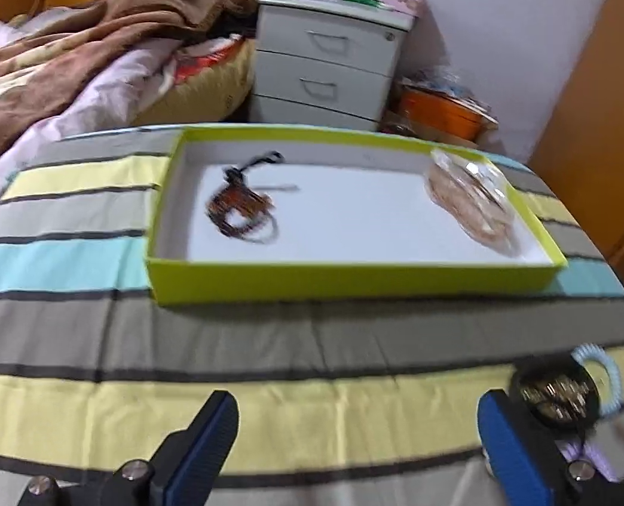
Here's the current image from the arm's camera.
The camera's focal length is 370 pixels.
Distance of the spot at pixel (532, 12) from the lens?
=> About 945 mm
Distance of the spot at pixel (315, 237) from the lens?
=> About 243 mm
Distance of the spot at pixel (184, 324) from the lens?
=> About 184 mm
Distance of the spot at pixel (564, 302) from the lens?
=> About 240 mm
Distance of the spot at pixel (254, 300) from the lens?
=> About 198 mm
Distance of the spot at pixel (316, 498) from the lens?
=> About 131 mm
